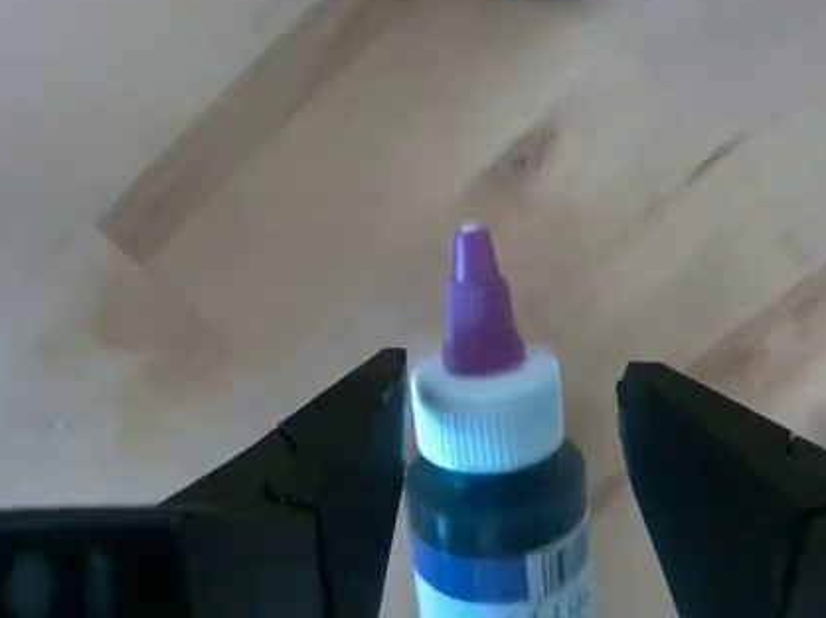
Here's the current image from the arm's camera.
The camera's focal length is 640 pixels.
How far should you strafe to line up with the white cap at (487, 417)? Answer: Close to 0.6 centimeters left.
